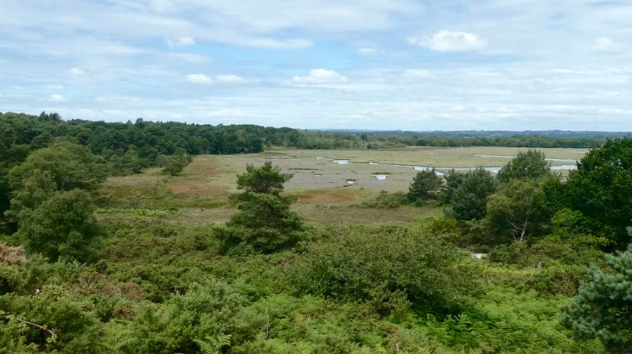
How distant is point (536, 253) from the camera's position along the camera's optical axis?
2464cm

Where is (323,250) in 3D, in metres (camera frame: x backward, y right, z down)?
(-15.95, 0.25, 2.47)

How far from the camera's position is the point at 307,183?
65.0 meters

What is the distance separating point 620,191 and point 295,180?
154 feet

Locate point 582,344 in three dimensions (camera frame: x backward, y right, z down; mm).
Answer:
(-9458, 5375, 3376)

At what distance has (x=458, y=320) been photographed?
41.2 ft

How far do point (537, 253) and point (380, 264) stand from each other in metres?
14.3

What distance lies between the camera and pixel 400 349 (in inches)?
332

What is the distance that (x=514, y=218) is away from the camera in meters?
29.2

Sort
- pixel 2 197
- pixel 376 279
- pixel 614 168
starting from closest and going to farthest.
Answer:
pixel 376 279
pixel 614 168
pixel 2 197

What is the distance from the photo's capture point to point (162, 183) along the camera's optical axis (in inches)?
2506

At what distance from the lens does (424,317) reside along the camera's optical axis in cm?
1302

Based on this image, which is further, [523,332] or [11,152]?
[11,152]

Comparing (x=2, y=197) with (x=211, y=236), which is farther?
(x=2, y=197)

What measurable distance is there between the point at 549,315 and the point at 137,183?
198ft

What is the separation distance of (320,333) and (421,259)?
616 cm

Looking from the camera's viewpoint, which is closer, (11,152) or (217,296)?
(217,296)

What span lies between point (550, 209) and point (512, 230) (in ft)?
8.18

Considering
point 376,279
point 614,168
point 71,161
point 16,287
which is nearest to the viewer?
point 16,287

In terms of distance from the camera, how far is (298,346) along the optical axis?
27.5 ft

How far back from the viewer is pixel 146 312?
5925 millimetres

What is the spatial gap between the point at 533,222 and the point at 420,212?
1719 centimetres

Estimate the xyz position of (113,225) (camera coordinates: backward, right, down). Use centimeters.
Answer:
(-3415, -1459, 352)
